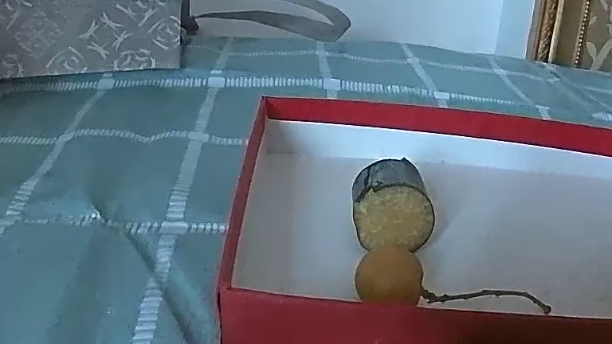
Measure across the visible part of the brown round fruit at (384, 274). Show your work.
True size ≈ 2.6 cm
Endpoints: (354, 272), (423, 278)
Apparent size = √((423 − 354)² + (278 − 272)²) = 69 px
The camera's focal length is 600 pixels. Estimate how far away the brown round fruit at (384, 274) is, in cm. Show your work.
Distance from the camera = focal length × true size ÷ apparent size = 600 × 2.6 ÷ 69 = 22.6 cm
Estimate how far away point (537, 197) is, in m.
0.329
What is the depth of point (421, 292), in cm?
22.7
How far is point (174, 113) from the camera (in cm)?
39.8
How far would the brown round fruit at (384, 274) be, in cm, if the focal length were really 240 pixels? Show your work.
Distance from the camera = focal length × true size ÷ apparent size = 240 × 2.6 ÷ 69 = 9.0 cm
